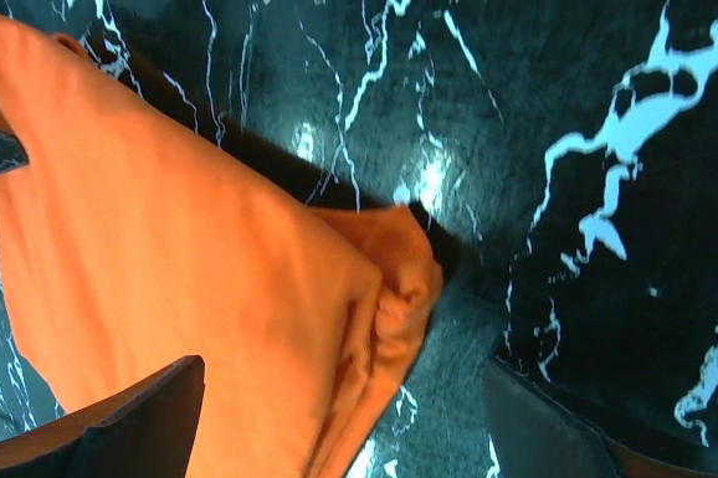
Query: Where does the orange cloth near 149,251 sit, left or right, with respect to the gripper? Tell me briefly.
Result: left
